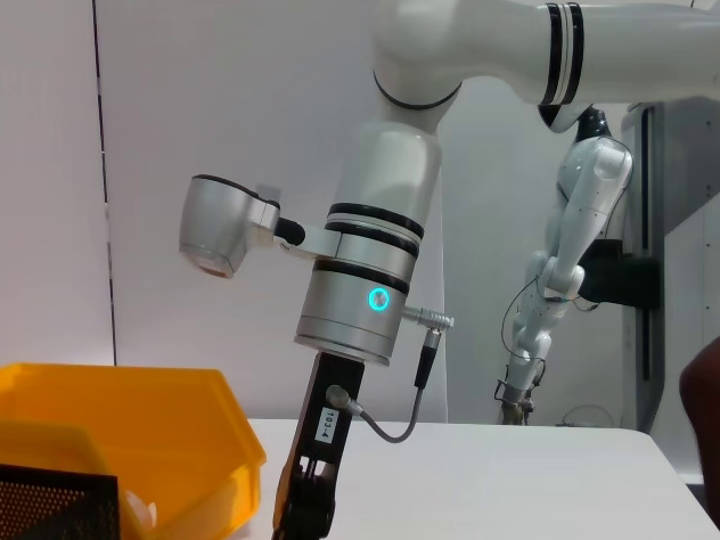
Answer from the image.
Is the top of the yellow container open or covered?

It is open.

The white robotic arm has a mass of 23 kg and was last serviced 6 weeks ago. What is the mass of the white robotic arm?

23 kg.

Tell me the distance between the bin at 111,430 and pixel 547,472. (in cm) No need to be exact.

About 36 centimetres.

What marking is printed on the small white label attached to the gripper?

The marking 103-4.

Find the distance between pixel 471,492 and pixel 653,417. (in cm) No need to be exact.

About 140 centimetres.

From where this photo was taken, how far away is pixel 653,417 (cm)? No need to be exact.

About 179 centimetres.

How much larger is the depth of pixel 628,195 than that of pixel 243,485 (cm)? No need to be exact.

About 147 centimetres.

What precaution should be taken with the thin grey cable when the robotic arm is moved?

Avoid pulling or snagging it.

